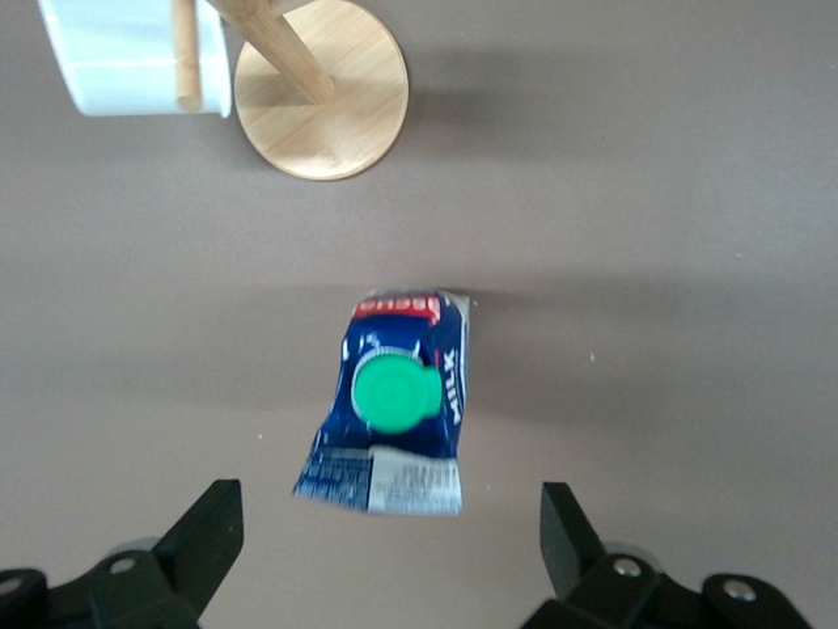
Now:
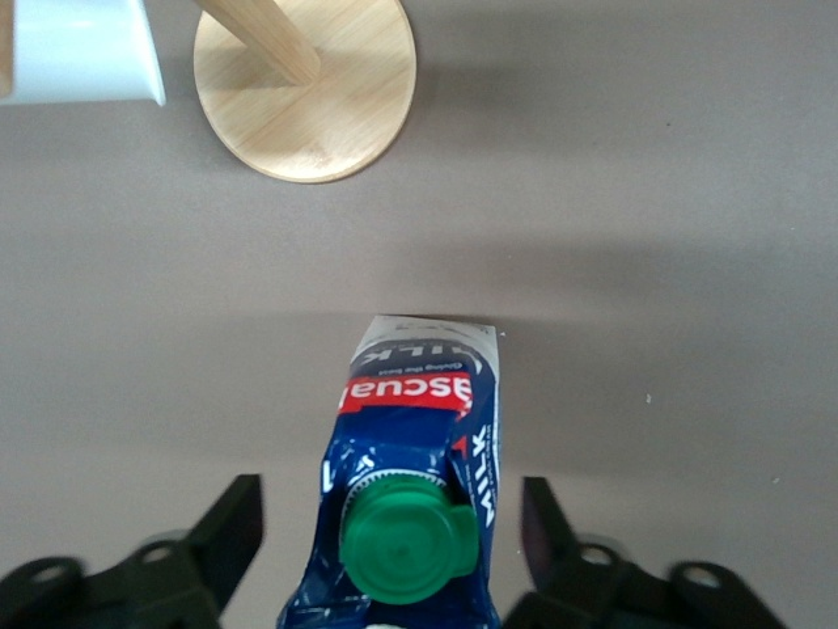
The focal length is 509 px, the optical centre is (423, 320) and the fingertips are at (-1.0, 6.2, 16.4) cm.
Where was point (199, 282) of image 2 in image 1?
[230, 260]
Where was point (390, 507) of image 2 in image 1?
[384, 368]
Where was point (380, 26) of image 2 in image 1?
[380, 60]
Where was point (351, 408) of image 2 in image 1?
[360, 314]
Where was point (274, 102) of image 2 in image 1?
[296, 117]
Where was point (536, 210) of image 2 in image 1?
[502, 204]
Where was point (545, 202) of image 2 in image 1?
[509, 198]
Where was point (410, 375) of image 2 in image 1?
[399, 299]
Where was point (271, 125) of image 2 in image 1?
[294, 134]
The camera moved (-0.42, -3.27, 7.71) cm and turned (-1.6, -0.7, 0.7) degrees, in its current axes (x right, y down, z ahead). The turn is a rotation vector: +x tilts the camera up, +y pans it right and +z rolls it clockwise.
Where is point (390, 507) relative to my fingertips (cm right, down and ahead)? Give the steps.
Same point in image 1: (384, 368)
Lens distortion: small
Corrected for the turn = (384, 368) rotated by (1.6, 0.7, -0.7) degrees = (391, 354)
Shift in y = 354 - 507 = -153 px
Pixels from centre = 354 - 320 = 34 px
Depth = (focal length · move down - pixels from centre · move ahead) / shift = (509 · (-3.27) - 34 · 7.71) / (-153) = (-1664.43 - 262.14) / (-153) = -1926.57 / (-153) = 12.6 cm
Right of the camera = (x - centre x) · depth / focal length = (390 - 423) · 12.6 / 509 = -0.8 cm
Down from the camera = (y - centre y) · depth / focal length = (507 - 320) · 12.6 / 509 = 4.6 cm
From the fingertips = (right, down, depth) - fingertips = (-0.8, 4.6, 12.6) - (-1.0, 6.2, 16.4) = (0.2, -1.6, -3.8) cm
If I closed now, would that point be between the fingertips? no
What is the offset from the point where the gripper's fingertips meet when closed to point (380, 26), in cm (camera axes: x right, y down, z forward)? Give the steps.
Same point in image 1: (380, 60)
Lens distortion: small
Corrected for the turn = (380, 60) rotated by (1.6, 0.7, -0.7) degrees = (382, 43)
Shift in y = 43 - 26 = 17 px
Pixels from centre = 43 - 320 = -277 px
Depth = (focal length · move down - pixels from centre · move ahead) / shift = (509 · (-3.27) - (-277) · 7.71) / 17 = (-1664.43 - (-2135.67)) / 17 = 471.24 / 17 = 27.7 cm
Right of the camera = (x - centre x) · depth / focal length = (380 - 423) · 27.7 / 509 = -2.3 cm
Down from the camera = (y - centre y) · depth / focal length = (26 - 320) · 27.7 / 509 = -16.0 cm
From the fingertips = (right, down, depth) - fingertips = (-2.3, -16.0, 27.7) - (-1.0, 6.2, 16.4) = (-1.3, -22.2, 11.3) cm
If I closed now, would that point be between the fingertips? no
